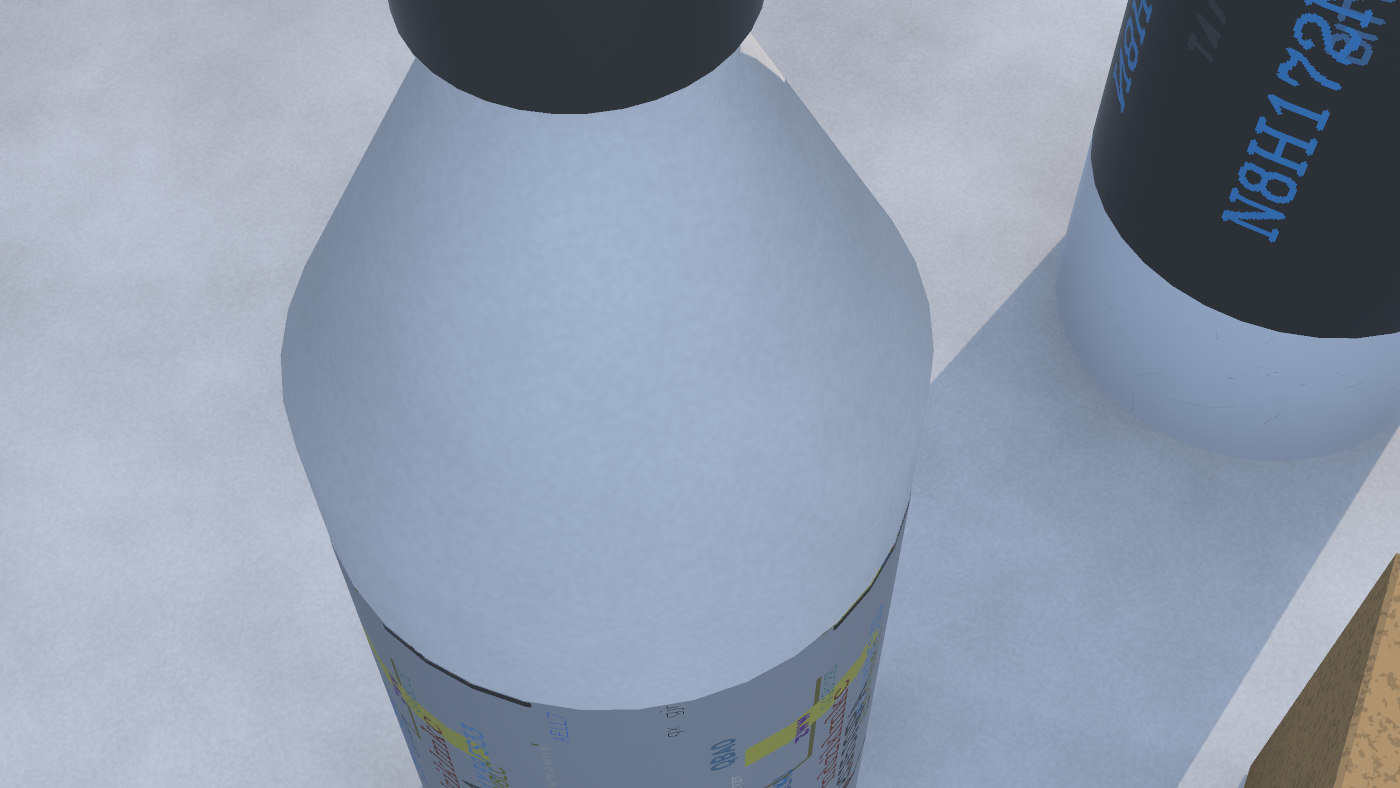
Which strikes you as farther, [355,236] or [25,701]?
[25,701]

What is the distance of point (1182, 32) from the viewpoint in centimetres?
26.6

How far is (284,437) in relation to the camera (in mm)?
331

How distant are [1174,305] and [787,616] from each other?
0.162 meters

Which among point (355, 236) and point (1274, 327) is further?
point (1274, 327)

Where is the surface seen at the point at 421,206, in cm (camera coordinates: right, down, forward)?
(-2.3, -1.6, 14.2)

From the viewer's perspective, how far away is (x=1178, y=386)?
0.318 metres

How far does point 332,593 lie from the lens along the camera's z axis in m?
0.312

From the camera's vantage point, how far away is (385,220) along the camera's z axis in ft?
0.482

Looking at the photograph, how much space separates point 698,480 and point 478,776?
66mm

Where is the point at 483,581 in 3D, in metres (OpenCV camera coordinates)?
(-0.020, 0.017, 0.155)

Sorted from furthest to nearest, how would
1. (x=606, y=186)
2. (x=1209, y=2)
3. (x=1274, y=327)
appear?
(x=1274, y=327) > (x=1209, y=2) > (x=606, y=186)

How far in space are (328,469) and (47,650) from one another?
171mm

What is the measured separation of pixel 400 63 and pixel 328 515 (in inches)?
9.44

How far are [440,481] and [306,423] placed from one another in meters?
0.019

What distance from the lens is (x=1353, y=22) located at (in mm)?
239

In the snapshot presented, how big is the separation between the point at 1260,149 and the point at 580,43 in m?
0.174

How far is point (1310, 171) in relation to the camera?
0.864 ft

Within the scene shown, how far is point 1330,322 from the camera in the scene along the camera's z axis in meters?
0.290

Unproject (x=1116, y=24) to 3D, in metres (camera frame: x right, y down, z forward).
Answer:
(0.096, -0.085, 0.394)

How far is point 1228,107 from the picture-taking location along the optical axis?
0.265 metres

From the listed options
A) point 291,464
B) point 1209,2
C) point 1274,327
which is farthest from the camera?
point 291,464

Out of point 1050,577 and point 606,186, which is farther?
point 1050,577
